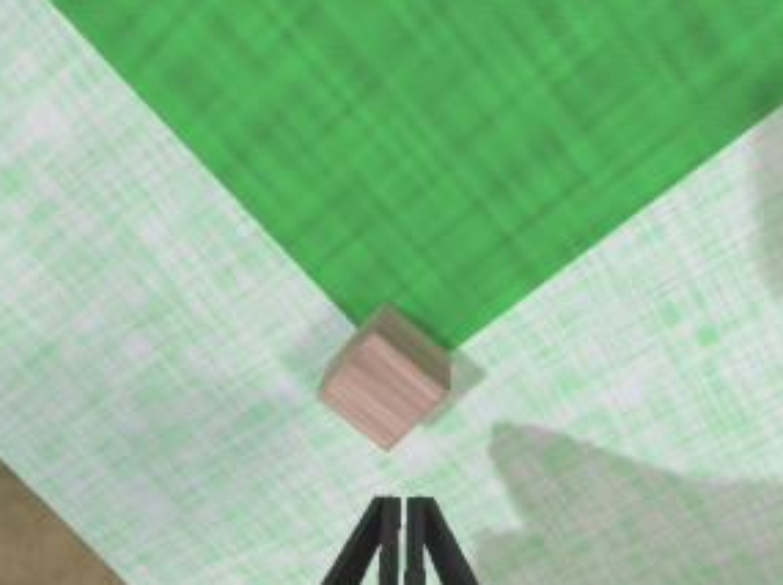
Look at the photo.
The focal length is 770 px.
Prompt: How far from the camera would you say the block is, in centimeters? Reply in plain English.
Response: The depth is 15.9 centimeters.

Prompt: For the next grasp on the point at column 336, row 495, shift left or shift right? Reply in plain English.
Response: Left, judging by the image.

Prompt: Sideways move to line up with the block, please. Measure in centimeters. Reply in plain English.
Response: About 0.4 centimeters to the left, I think.

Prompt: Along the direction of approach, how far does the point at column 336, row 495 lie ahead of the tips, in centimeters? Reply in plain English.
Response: 4.8 centimeters.

